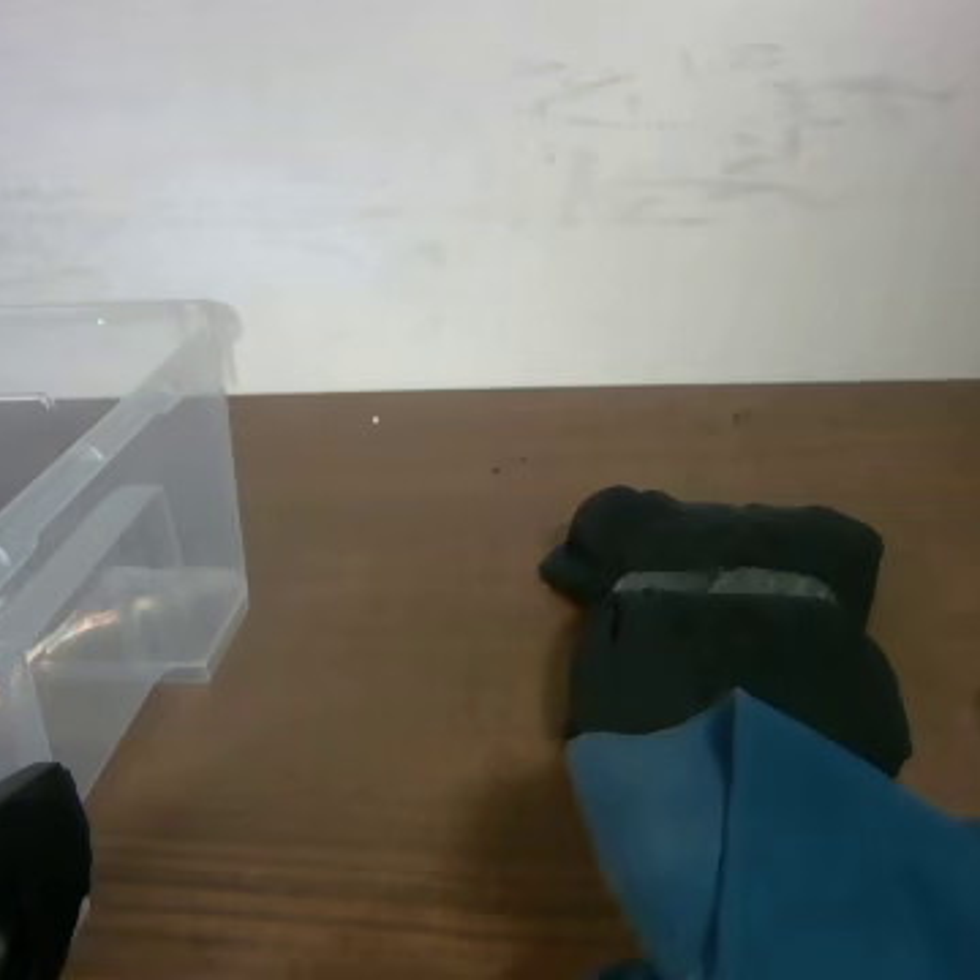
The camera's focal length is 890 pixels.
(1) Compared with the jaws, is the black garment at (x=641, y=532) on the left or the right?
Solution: Right.
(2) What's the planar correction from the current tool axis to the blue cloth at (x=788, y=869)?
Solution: Right by 64 millimetres and down by 91 millimetres.
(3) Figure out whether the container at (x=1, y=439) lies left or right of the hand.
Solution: Left.
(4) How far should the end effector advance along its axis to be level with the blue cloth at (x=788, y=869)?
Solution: 75 millimetres.
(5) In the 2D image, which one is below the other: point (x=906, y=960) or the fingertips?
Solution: Point (x=906, y=960).
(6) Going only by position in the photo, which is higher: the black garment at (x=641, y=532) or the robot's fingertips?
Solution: The black garment at (x=641, y=532).
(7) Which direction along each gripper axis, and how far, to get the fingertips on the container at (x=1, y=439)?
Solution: Left by 237 millimetres, down by 79 millimetres and forward by 309 millimetres.
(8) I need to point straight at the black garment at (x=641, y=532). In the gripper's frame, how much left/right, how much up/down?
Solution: Right by 61 millimetres and down by 115 millimetres.
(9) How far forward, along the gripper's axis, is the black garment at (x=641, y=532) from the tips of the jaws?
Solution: 287 millimetres.
